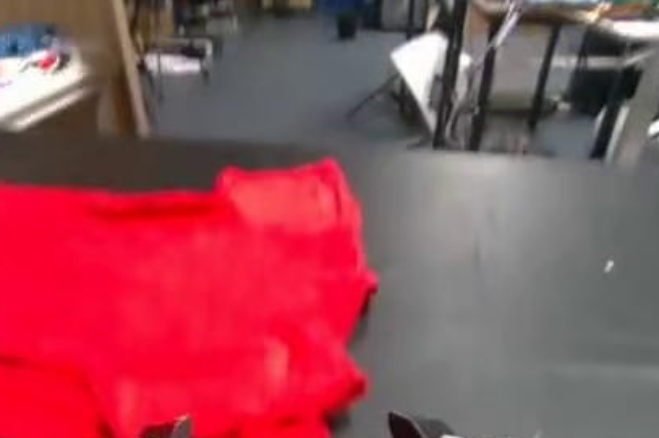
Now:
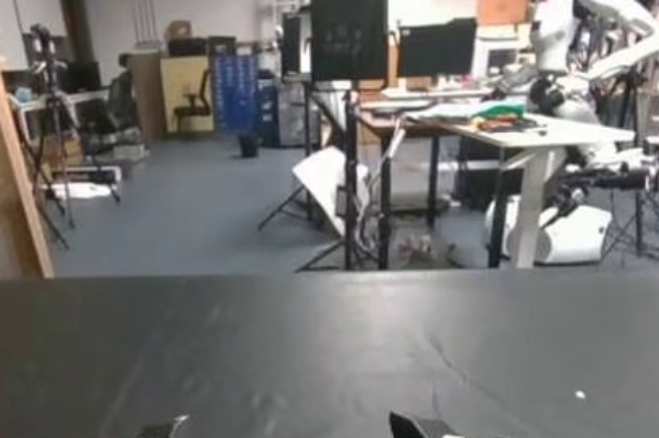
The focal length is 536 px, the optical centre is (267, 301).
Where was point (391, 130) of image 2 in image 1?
[502, 14]
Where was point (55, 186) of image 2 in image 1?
[148, 57]
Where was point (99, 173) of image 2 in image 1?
[191, 46]
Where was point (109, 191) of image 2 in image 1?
[199, 66]
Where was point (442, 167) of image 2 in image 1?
[558, 62]
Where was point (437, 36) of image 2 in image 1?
out of view
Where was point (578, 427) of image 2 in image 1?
[598, 287]
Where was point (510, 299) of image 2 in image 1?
[573, 185]
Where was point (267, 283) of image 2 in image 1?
[349, 153]
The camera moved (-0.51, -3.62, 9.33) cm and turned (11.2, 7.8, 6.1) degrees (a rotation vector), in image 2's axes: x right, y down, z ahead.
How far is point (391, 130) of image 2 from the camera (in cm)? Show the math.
In image 1: (502, 14)
Lens distortion: small
With the camera's turn undone = (502, 14) rotated by (-11.2, -7.8, -6.1) degrees = (382, 130)
Shift in x = 382 - 391 = -9 px, too small to triangulate
Depth by eye ≈ 205.4 cm
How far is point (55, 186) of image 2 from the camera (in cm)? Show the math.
In image 1: (148, 57)
Lens distortion: small
With the camera's turn undone = (148, 57) rotated by (-11.2, -7.8, -6.1) degrees = (59, 184)
Shift in x = 59 - 55 = 4 px, too small to triangulate
Depth by eye ≈ 458.4 cm
